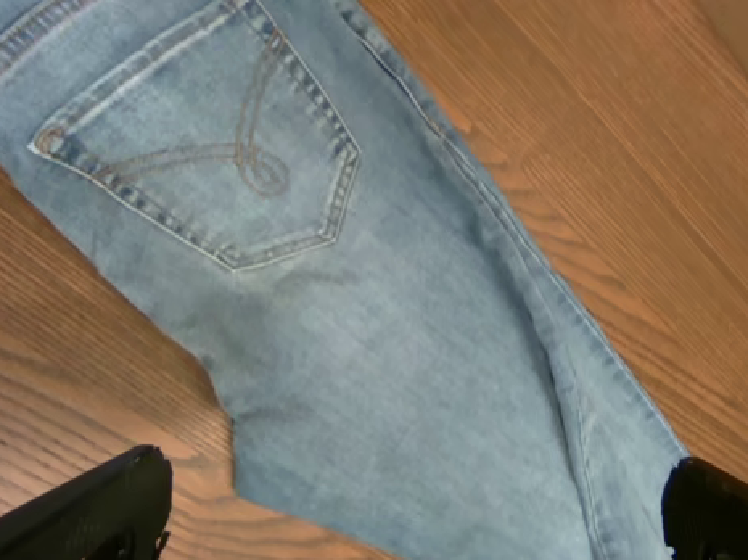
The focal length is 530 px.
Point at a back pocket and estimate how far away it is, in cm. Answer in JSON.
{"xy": [206, 134], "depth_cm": 30.8}
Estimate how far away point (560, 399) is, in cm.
41.0
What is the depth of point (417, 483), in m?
0.363
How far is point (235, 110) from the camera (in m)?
0.314
